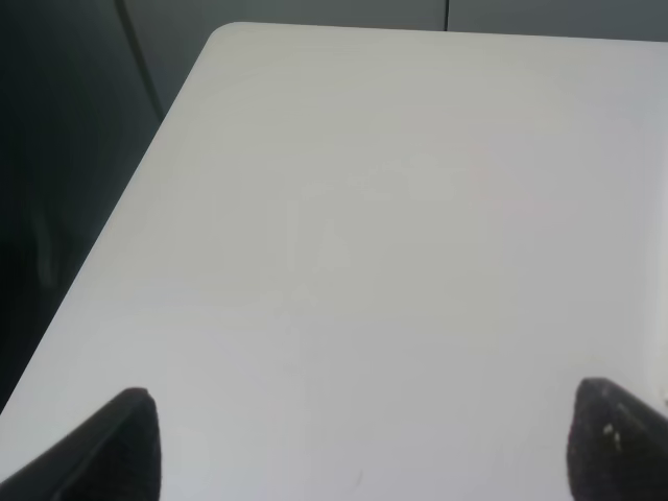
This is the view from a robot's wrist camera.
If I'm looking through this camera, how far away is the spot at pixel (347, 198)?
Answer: Maybe 20.2 in.
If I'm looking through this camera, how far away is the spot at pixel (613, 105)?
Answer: Maybe 22.8 in.
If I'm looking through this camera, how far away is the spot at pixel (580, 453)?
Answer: Maybe 4.6 in.
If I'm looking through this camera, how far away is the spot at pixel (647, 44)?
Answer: Maybe 25.1 in.
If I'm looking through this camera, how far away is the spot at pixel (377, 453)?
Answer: Maybe 14.6 in.
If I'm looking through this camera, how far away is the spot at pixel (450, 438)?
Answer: Maybe 14.7 in.
